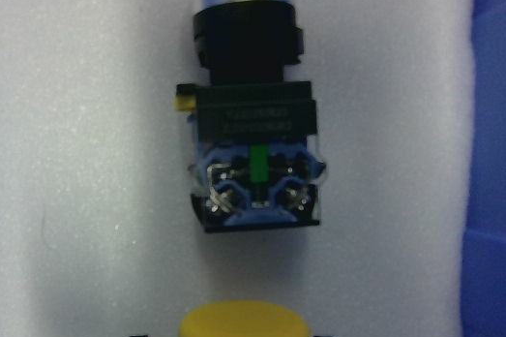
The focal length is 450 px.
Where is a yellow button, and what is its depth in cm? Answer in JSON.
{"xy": [232, 331], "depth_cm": 12.9}
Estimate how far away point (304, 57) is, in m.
0.15
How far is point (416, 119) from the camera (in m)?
0.15
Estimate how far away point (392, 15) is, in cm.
15.0
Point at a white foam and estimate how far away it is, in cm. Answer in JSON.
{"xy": [90, 253], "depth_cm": 15.0}
